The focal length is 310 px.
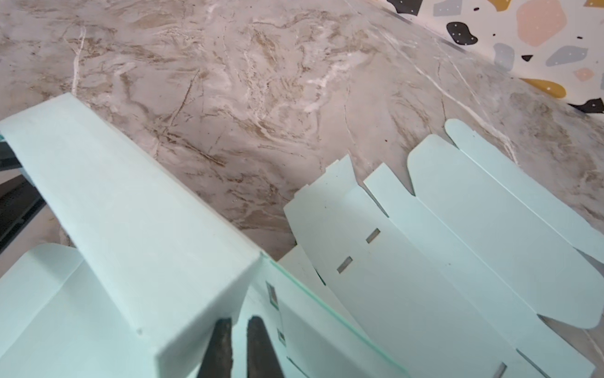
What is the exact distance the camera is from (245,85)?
1.286 ft

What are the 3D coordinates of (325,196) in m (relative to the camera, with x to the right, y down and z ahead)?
(0.021, 0.006, 0.355)

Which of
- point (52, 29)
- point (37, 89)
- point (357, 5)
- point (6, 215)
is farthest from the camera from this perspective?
point (357, 5)

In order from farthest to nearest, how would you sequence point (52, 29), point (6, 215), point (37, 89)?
1. point (52, 29)
2. point (37, 89)
3. point (6, 215)

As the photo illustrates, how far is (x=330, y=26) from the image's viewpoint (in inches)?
18.59

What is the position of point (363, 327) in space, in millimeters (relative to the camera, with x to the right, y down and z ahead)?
(51, 115, 313)

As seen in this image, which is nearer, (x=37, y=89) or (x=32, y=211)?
(x=32, y=211)

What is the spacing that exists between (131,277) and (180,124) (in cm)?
29.0

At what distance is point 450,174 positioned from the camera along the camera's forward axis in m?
0.40

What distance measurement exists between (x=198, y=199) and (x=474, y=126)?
0.43 meters

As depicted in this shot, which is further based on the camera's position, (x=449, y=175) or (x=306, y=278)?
(x=449, y=175)

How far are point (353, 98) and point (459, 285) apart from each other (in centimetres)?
22.8

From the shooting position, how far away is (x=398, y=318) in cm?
32.5

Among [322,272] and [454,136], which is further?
[454,136]

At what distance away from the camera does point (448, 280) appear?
35.2 cm

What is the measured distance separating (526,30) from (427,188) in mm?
294

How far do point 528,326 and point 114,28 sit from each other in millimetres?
568

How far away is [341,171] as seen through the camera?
374 millimetres

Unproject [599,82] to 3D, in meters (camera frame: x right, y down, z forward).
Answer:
(0.394, -0.141, 0.506)

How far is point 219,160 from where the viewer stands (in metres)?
0.34

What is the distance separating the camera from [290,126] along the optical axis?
15.10 inches

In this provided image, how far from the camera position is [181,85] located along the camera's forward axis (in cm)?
36.8

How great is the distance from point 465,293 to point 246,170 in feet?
0.80
